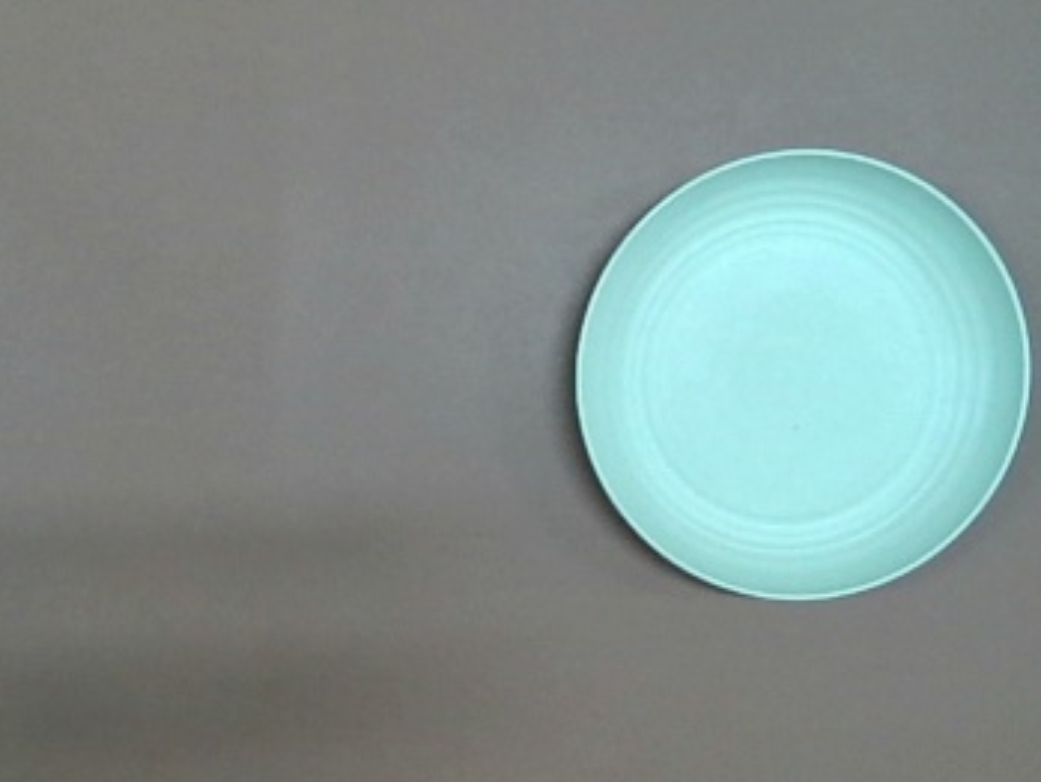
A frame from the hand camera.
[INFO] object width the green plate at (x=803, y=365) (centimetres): 22.5
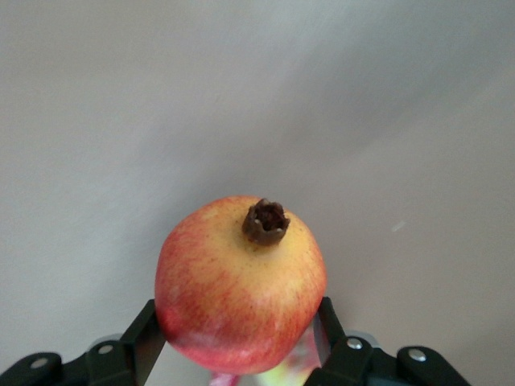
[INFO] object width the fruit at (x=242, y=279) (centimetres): 6.8
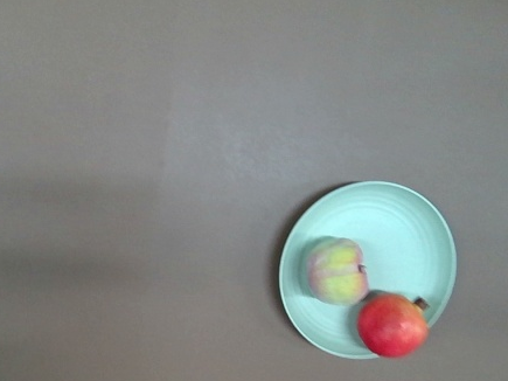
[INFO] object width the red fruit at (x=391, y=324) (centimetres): 7.8
